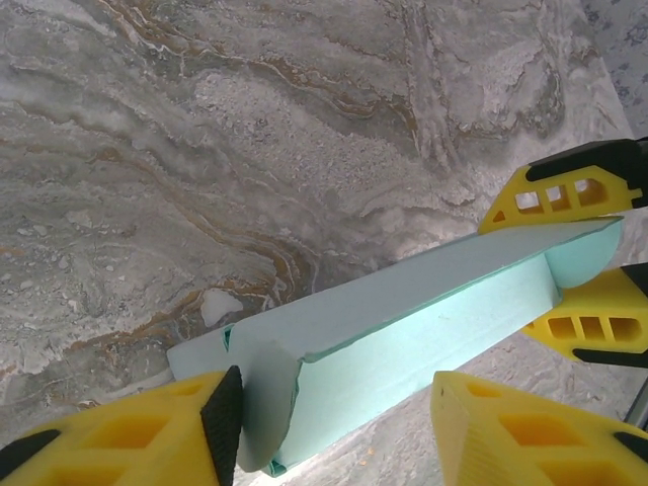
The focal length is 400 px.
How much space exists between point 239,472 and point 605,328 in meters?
0.181

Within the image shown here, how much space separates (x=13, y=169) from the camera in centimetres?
17.1

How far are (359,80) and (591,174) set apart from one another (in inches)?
7.09

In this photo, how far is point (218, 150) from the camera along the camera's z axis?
8.68 inches

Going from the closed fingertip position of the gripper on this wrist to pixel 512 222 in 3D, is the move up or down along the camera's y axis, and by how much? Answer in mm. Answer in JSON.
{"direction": "up", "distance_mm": 44}

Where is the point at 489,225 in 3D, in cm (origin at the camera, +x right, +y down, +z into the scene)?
(7.4, -0.8, 18.2)

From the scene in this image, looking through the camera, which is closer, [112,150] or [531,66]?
[112,150]

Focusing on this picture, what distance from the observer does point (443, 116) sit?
12.84 inches

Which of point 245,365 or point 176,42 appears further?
point 176,42

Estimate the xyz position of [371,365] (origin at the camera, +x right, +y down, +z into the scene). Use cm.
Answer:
(1.1, 3.2, 10.5)

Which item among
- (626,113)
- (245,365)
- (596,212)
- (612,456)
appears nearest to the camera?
(612,456)

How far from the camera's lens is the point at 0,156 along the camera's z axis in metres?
0.169

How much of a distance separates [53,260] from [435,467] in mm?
254

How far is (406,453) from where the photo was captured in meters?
0.251

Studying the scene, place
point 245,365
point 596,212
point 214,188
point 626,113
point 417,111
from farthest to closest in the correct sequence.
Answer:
point 626,113, point 417,111, point 214,188, point 596,212, point 245,365

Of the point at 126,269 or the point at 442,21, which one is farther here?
the point at 442,21

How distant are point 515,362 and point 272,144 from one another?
256 millimetres

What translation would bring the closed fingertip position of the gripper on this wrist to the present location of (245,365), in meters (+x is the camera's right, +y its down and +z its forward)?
(-0.023, -0.004, 0.009)

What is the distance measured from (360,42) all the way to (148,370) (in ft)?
0.846

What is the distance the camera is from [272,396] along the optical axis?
9.4cm

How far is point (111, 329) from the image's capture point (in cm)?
18.0

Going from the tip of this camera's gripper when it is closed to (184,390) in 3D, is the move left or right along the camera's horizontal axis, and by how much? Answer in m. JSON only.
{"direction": "left", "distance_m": 0.030}

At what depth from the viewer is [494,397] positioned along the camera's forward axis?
0.075 m

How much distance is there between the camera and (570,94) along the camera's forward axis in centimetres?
44.8

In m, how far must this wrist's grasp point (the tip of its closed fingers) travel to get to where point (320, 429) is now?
0.012

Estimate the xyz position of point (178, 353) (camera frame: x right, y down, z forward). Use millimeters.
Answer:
(-70, 51, 184)

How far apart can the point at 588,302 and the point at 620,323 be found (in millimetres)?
14
